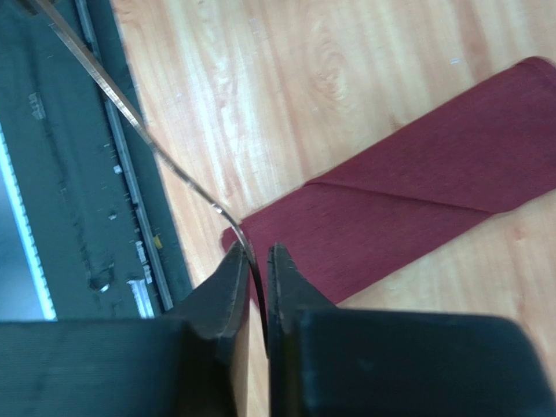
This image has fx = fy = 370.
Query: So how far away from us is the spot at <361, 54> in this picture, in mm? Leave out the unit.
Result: 288
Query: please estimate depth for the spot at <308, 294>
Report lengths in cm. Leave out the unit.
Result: 9.2
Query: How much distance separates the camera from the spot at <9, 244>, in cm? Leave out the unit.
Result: 36.7
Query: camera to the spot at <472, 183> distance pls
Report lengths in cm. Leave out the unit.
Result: 25.5
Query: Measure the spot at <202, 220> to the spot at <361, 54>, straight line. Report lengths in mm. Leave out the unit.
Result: 186
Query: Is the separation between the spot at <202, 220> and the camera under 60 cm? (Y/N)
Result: Y
